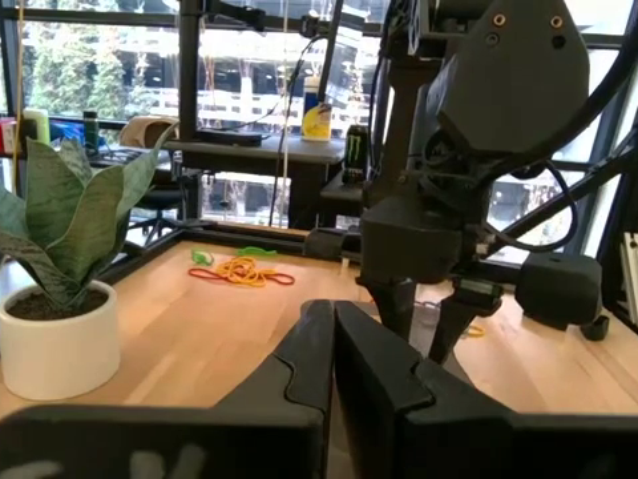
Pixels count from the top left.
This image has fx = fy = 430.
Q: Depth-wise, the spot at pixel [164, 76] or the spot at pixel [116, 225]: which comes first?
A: the spot at pixel [116, 225]
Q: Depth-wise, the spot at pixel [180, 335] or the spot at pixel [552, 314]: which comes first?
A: the spot at pixel [552, 314]
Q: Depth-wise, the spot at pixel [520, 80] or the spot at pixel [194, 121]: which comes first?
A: the spot at pixel [520, 80]
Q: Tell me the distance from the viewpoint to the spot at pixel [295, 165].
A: 1.093 m
